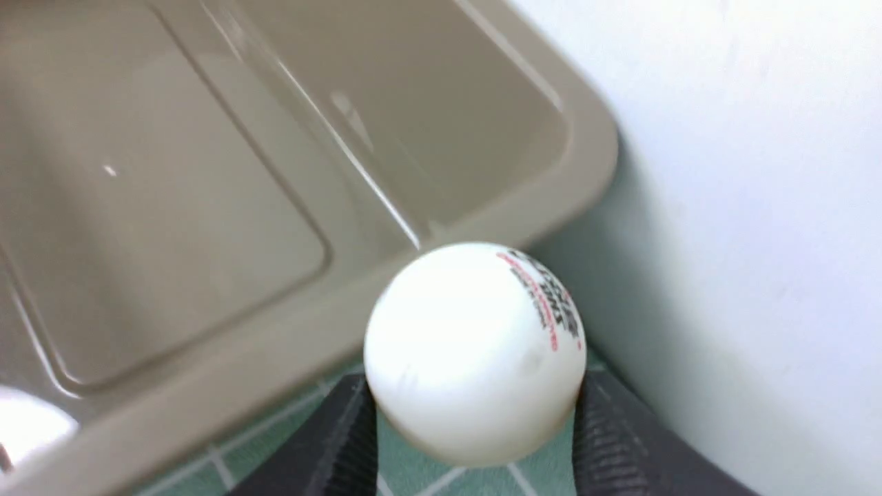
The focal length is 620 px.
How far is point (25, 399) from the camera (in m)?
0.18
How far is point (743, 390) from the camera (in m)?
0.19
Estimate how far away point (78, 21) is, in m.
0.27
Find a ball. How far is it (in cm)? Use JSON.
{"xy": [476, 352], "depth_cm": 10.0}
